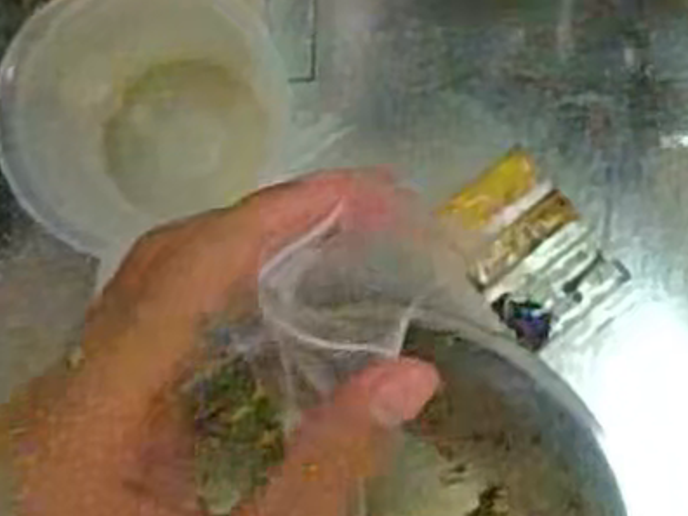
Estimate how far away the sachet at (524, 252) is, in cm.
56.5
